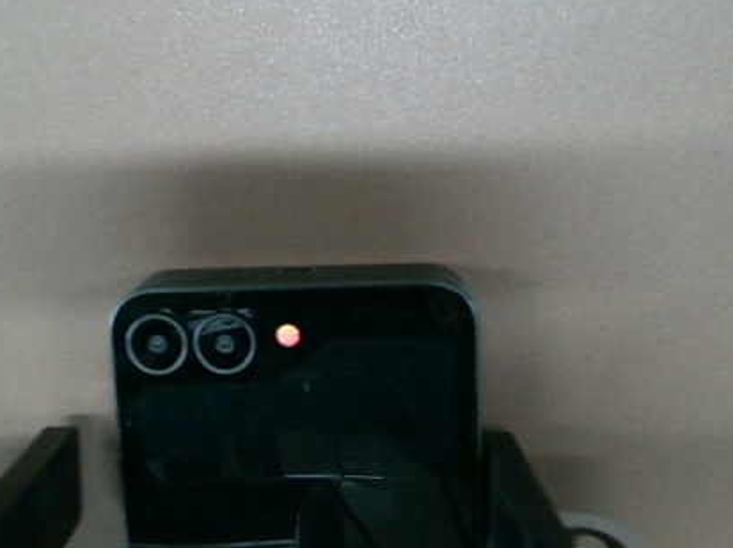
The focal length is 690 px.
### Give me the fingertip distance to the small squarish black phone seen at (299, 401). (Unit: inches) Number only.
1.7

